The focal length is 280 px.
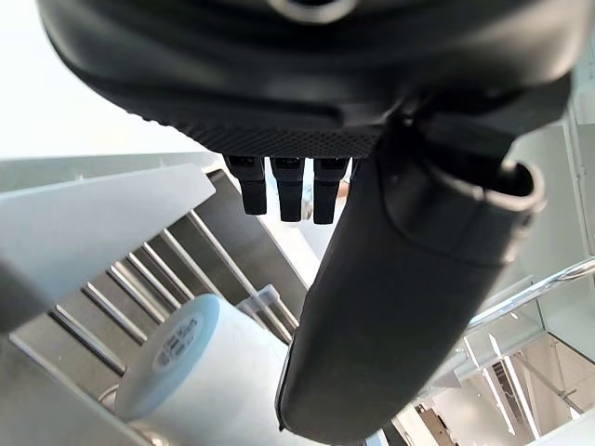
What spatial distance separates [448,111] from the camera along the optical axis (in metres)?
0.045

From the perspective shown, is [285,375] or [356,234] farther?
[285,375]

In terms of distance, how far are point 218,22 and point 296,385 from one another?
8.5 centimetres

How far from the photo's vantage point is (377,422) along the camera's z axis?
78 mm

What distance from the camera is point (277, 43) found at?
4.1cm

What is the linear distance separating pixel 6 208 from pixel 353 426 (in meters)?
0.114

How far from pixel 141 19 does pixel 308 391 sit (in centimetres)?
8.9

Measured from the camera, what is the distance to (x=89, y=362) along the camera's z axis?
0.149 meters

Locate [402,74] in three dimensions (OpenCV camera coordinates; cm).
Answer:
(1.4, -2.5, 4.4)

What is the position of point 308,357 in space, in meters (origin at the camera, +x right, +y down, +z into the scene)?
(-0.001, 0.032, 0.074)

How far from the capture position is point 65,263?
0.270 feet

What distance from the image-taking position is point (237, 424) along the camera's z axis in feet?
0.422

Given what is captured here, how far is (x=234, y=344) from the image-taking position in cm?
14.4

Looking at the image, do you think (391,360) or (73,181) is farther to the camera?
(73,181)

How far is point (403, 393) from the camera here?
0.230 ft

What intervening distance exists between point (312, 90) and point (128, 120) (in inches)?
8.78

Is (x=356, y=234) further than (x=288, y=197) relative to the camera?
No

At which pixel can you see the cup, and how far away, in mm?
[201,372], 127 mm
